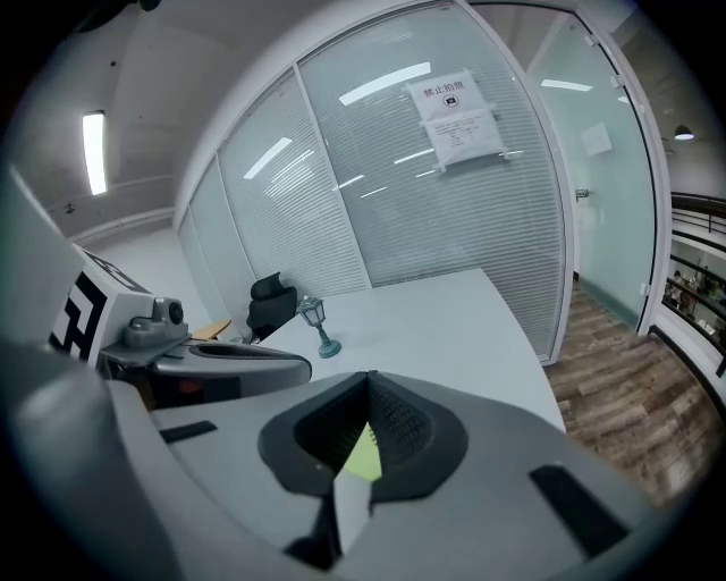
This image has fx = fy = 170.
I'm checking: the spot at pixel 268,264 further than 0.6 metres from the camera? Yes
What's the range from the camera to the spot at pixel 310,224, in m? Close to 1.00 metres.
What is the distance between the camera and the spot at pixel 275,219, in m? About 1.08 metres.
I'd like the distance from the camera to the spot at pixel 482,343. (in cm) I'd say 33 centimetres.
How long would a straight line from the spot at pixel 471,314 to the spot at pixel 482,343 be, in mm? roughly 124 millimetres
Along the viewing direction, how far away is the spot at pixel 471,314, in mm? It's about 437 millimetres away.
